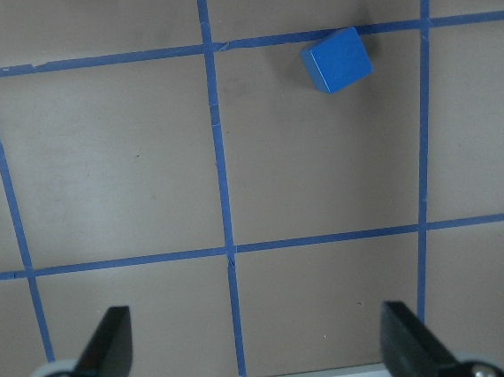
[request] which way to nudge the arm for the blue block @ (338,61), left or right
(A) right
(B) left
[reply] (A)
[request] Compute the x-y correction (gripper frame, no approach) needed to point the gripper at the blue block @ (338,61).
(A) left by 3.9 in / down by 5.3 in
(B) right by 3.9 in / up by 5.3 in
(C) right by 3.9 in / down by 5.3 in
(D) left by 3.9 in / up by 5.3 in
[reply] (B)
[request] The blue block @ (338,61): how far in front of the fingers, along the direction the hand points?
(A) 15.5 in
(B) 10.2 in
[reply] (B)
